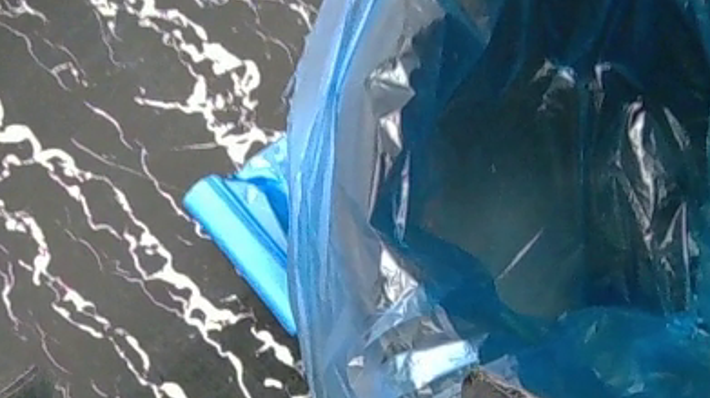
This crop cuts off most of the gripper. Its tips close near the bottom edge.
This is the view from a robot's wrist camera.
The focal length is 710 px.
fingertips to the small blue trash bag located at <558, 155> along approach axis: 15.4 cm
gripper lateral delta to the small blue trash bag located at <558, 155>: right 12.6 cm
